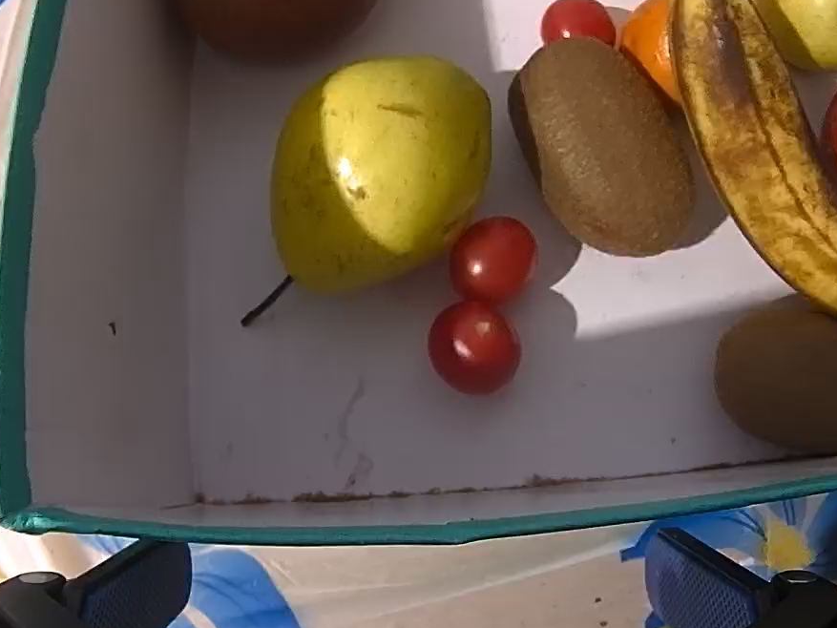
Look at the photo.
<question>Ignore everything else; how wide is the yellow pear at [384, 151]? Roughly is fine.</question>
<answer>Close to 2 inches.</answer>
<question>Which one is less deep in the scene, the yellow pear at [384, 151] or the orange fruit?</question>
<answer>the yellow pear</answer>
<question>What's the length of the vector from the yellow pear at [384, 151] to the orange fruit at [643, 34]? Roughly is fine.</question>
<answer>~4 inches</answer>
